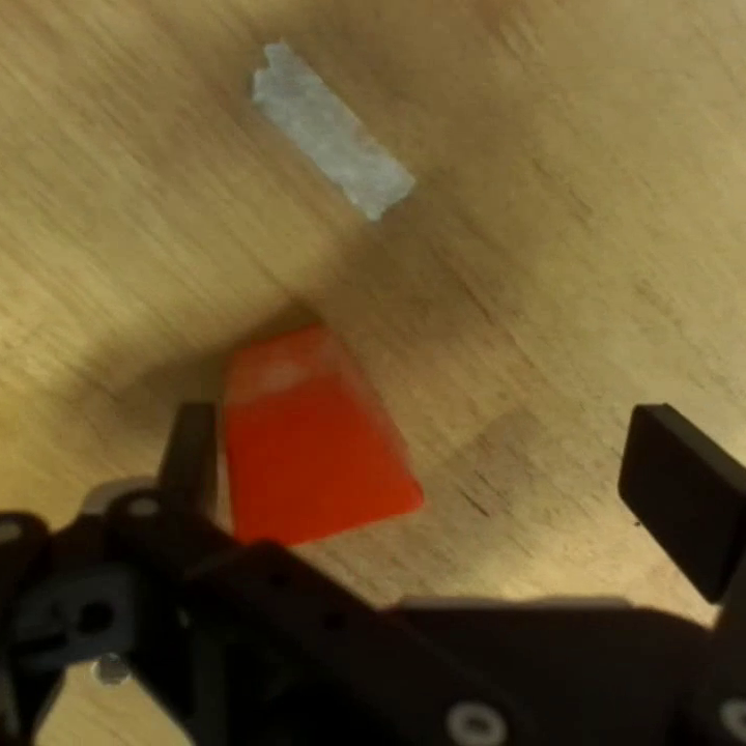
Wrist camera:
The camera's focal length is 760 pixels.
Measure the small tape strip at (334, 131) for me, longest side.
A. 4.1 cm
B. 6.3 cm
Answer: A
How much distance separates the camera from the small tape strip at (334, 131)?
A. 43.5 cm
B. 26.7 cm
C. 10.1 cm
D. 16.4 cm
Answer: D
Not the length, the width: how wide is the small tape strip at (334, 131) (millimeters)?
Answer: 14 mm
